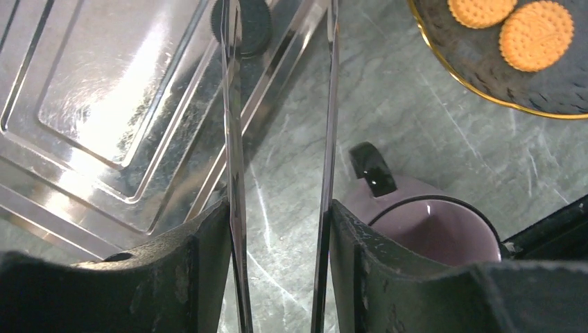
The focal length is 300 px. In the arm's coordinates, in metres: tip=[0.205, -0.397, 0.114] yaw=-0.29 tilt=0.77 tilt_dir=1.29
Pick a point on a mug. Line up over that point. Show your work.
Mug: at (413, 222)
Going straight down, the gripper lands at: (287, 173)
Offset right in the image ≈ 0.102 m
Offset up in the image ≈ -0.034 m
Image right, in the arm's axes = (cos(yaw), sin(yaw)) = (cos(-0.29), sin(-0.29)) = (0.958, -0.286)
Image up, in the arm's axes = (-sin(yaw), cos(yaw)) = (0.286, 0.958)
Move = offset right × image right + offset up × image up = 0.102 × (0.958, -0.286) + (-0.034) × (0.286, 0.958) = (0.088, -0.062) m
Goal = tip + move = (0.205, -0.397) + (0.088, -0.062) = (0.293, -0.459) m
Length of the move = √(0.088² + (-0.062)²) = 0.108 m
Lined up to begin with (within 0.02 m)? 0.108 ≥ 0.02, so no
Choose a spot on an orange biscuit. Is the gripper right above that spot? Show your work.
Orange biscuit: at (478, 14)
Going straight down, the gripper lands at: (287, 173)
Offset right in the image ≈ 0.140 m
Offset up in the image ≈ 0.123 m
Image right, in the arm's axes = (cos(yaw), sin(yaw)) = (cos(-0.29), sin(-0.29)) = (0.958, -0.286)
Image up, in the arm's axes = (-sin(yaw), cos(yaw)) = (0.286, 0.958)
Move = offset right × image right + offset up × image up = 0.140 × (0.958, -0.286) + 0.123 × (0.286, 0.958) = (0.169, 0.078) m
Goal = tip + move = (0.205, -0.397) + (0.169, 0.078) = (0.374, -0.319) m
Length of the move = √(0.169² + 0.078²) = 0.186 m
Lined up (within 0.02 m)? 0.186 ≥ 0.02, so no
